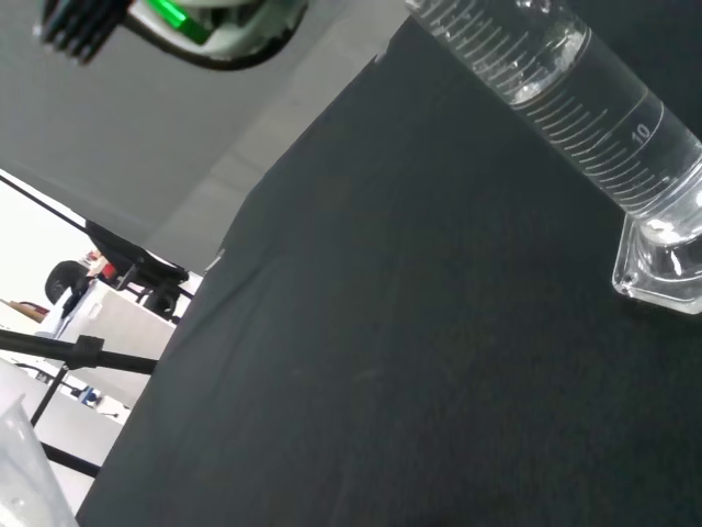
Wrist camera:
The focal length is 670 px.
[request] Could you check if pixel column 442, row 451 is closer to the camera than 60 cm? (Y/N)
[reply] Y
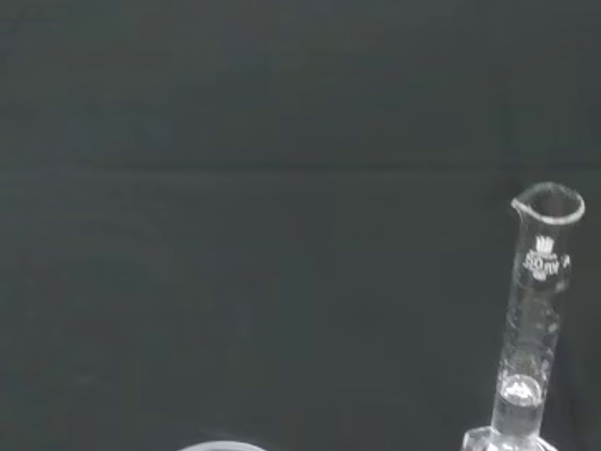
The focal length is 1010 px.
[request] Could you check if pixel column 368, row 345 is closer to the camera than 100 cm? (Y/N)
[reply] Y
